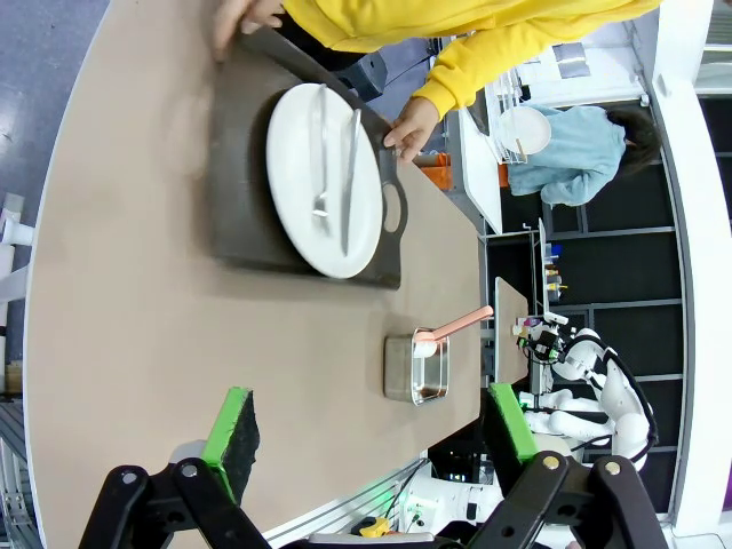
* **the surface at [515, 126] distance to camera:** 71 in
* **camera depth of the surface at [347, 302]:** 23 in
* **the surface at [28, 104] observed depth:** 34 in
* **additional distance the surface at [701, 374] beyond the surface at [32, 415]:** 109 in
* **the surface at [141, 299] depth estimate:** 12 in
